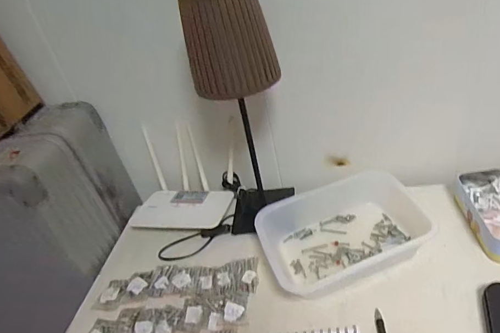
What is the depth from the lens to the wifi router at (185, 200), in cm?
77.1
